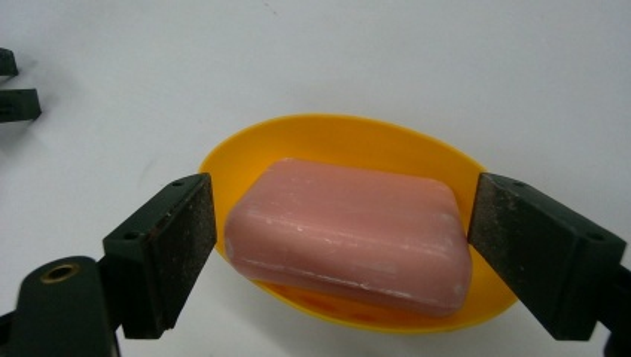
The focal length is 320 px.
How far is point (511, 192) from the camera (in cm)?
8.2
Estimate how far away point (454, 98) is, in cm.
18.9
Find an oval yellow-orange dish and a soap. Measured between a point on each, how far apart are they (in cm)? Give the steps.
Oval yellow-orange dish: at (347, 140), depth ≈ 14.1 cm
Soap: at (348, 232), depth ≈ 8.3 cm
Difference in the image plane ≈ 3.1 cm
Depth difference = 14.1 − 8.3 = 5.8 cm
Total distance = √(difference in the image plane² + depth difference²) = √(3.1² + 5.8²) = 6.6 cm
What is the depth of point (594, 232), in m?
0.07
